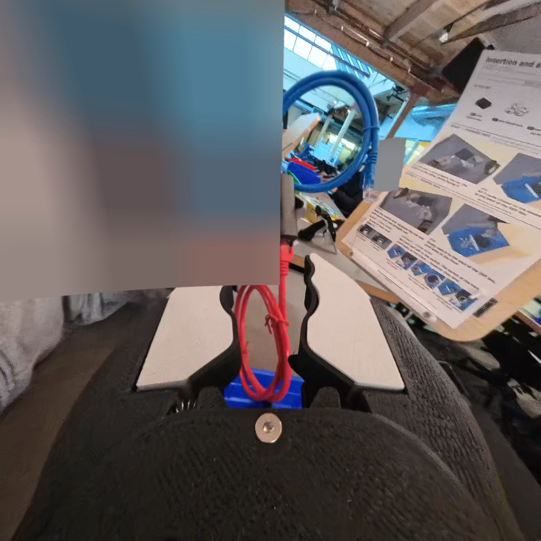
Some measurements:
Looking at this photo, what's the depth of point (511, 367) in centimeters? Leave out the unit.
158.7
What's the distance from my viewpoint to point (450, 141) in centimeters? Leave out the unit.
46.7
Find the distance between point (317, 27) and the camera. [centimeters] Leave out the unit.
442.3
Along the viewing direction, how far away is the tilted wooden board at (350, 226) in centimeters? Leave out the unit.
55.0
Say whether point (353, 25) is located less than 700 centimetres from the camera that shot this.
yes
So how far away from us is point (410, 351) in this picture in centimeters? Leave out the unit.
7.1
